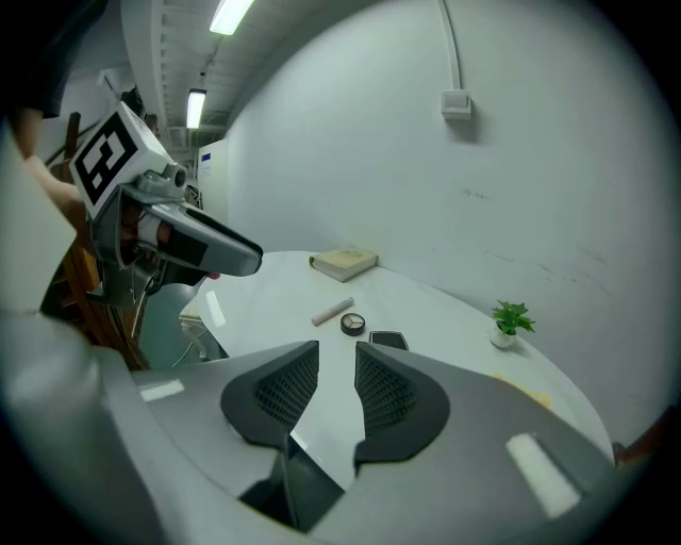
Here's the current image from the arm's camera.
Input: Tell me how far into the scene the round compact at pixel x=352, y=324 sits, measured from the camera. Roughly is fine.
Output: about 0.31 m
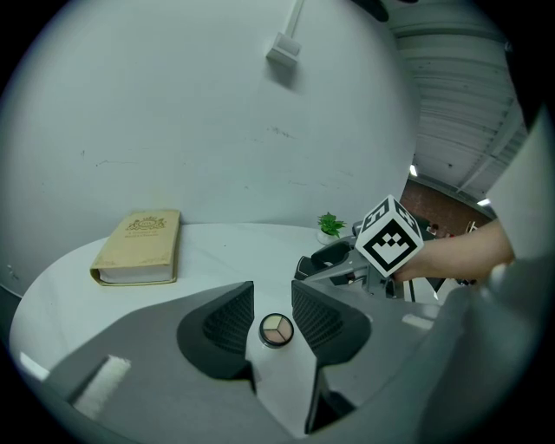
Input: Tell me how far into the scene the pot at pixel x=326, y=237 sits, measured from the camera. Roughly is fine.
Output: about 0.41 m
